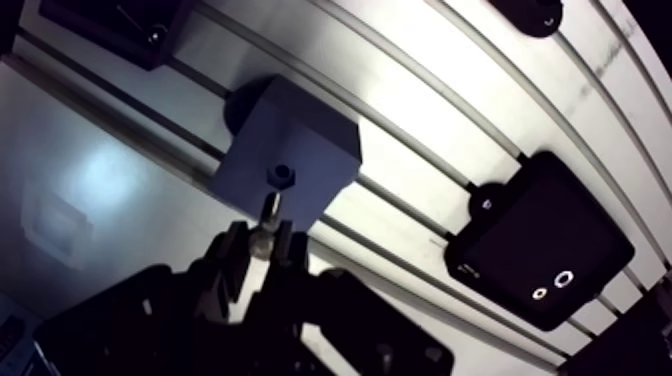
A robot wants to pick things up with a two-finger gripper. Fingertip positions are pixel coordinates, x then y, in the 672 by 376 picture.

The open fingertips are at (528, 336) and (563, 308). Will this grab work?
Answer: No

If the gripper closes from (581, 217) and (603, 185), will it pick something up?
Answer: Yes

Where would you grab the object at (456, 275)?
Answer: [[490, 304], [514, 284]]

